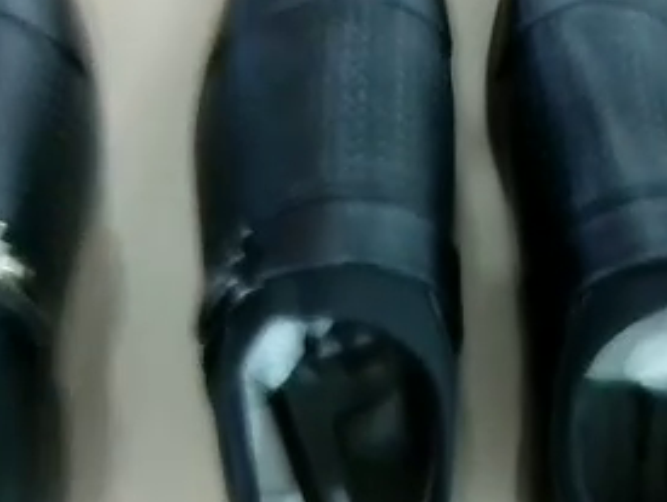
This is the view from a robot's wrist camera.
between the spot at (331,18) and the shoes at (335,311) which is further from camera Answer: I'd go with the spot at (331,18).
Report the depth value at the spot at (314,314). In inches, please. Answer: The camera is 9.4 in from the spot at (314,314).
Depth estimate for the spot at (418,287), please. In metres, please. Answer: Depth: 0.241 m.
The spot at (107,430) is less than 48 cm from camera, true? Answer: Yes.
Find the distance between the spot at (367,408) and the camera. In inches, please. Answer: About 11.1 in from the camera.
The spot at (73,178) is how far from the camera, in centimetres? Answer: The depth is 30.3 cm.
